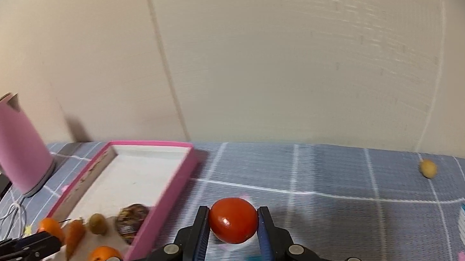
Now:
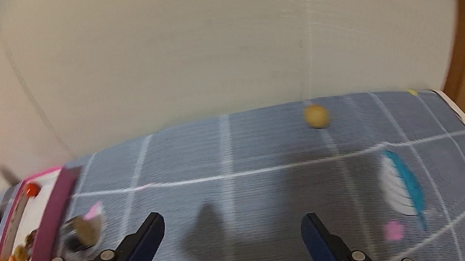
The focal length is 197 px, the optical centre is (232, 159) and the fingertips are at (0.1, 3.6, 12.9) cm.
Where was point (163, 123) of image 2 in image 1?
[310, 137]
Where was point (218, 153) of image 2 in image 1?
[366, 179]
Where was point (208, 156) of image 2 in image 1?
[358, 180]
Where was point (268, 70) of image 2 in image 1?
[402, 122]
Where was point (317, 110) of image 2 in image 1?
[431, 165]
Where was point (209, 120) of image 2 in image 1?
[351, 148]
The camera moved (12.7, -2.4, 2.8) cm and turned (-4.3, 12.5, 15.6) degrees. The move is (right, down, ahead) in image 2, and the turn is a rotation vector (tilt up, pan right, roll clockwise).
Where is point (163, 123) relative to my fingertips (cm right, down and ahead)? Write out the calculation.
Same point in image 1: (310, 137)
Lens distortion: too large to triangulate
Depth ≈ 24.4 cm
Right of the camera ≈ -9.0 cm
Down from the camera ≈ -4.9 cm
Offset = (right, down, depth) - fingertips = (-9.0, -4.9, 24.4) - (0.1, 3.6, 12.9) = (-9.1, -8.5, 11.5) cm
Would closing now pinch that exact spot? no
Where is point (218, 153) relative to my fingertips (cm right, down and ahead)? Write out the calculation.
Same point in image 1: (366, 179)
Lens distortion: too large to triangulate
Depth ≈ 19.5 cm
Right of the camera = (x - centre x) * depth / focal length = (218 - 232) * 19.5 / 197 = -1.4 cm
Down from the camera = (y - centre y) * depth / focal length = (153 - 159) * 19.5 / 197 = -0.6 cm
Offset = (right, down, depth) - fingertips = (-1.4, -0.6, 19.5) - (0.1, 3.6, 12.9) = (-1.5, -4.2, 6.6) cm
Would closing now pinch that exact spot? no
